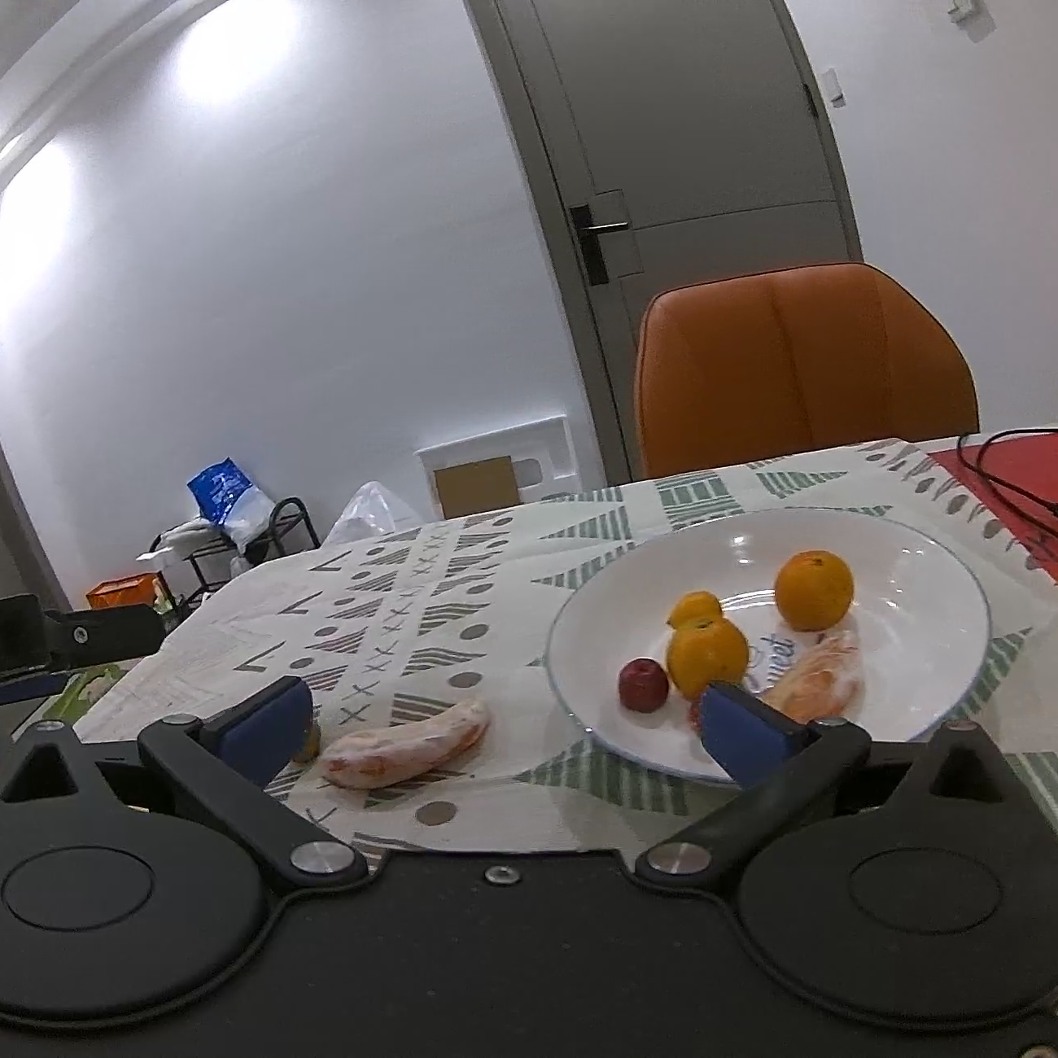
From the camera's view, is the claim 'the peeled segment is not right of the red fruit seen at (x=643, y=683)' mistaken?
Answer:
Yes.
As a shutter curtain closes across the frame starting from the left, which is hidden last, the peeled segment or the red fruit seen at (x=643, y=683)?
Answer:
The peeled segment.
